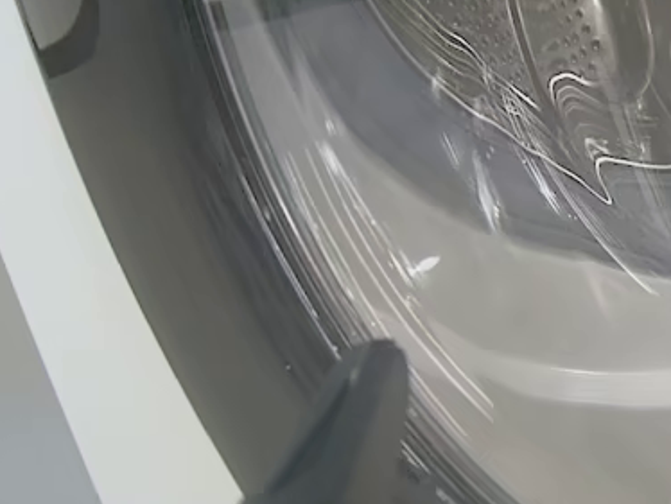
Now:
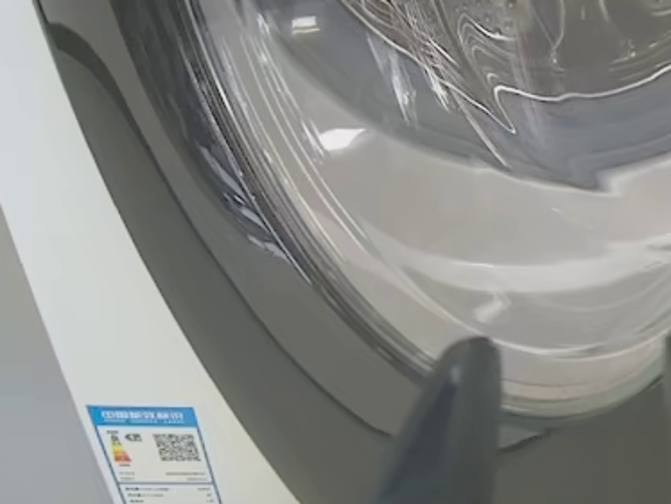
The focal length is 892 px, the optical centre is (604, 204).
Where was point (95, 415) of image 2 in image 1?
out of view
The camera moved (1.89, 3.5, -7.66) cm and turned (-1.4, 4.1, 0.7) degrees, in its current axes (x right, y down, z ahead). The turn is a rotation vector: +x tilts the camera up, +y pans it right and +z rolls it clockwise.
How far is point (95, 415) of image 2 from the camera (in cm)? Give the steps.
In image 1: out of view, so can't triangulate
Depth by eye ≈ 53.8 cm
